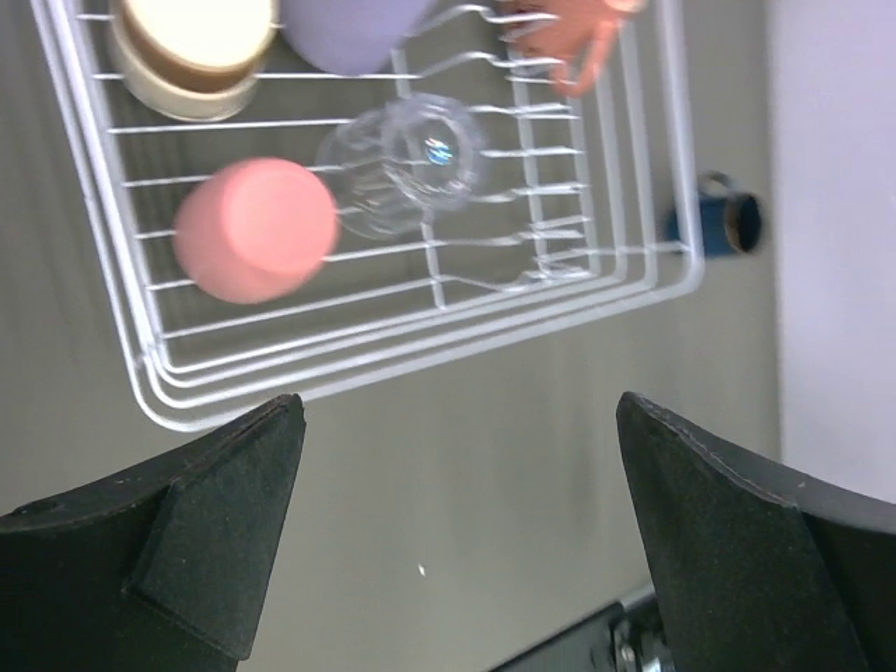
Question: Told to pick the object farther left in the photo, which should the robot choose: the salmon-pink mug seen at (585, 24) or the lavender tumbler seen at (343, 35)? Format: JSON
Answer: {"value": "the lavender tumbler"}

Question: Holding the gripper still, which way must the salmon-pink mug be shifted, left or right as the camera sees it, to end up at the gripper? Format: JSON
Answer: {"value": "left"}

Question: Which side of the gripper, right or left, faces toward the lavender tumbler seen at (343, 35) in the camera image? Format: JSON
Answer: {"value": "left"}

